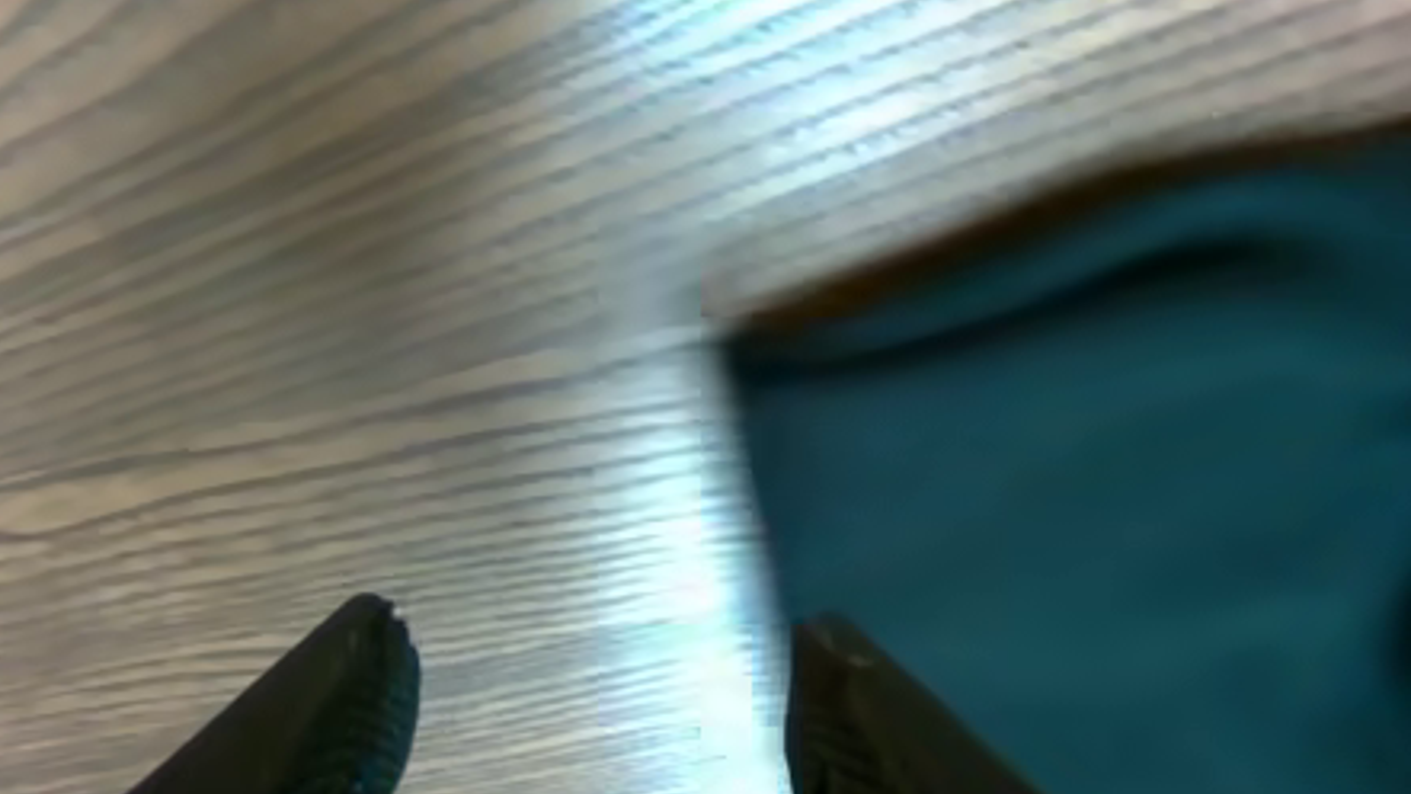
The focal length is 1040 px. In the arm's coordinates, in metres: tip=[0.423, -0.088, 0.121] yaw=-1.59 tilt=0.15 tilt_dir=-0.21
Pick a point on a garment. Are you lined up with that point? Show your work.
Garment: at (1185, 472)
Where the gripper would land: (580, 255)
Error right in the picture: about 0.138 m
Error up in the picture: about -0.052 m
Picture right, in the arm's axes = (cos(yaw), sin(yaw)) = (cos(-1.59), sin(-1.59)) = (-0.019, -1.000)
Picture up, in the arm's axes = (-sin(yaw), cos(yaw)) = (1.000, -0.019)
Move = error right * picture right + error up * picture up = 0.138 * (-0.019, -1.000) + (-0.052) * (1.000, -0.019) = (-0.055, -0.137) m
New position = tip + move = (0.423, -0.088) + (-0.055, -0.137) = (0.368, -0.225) m
Distance to move = sqrt((-0.055)^2 + (-0.137)^2) = 0.148 m
Lined up (within 0.02 m)? 0.148 >= 0.02, so no
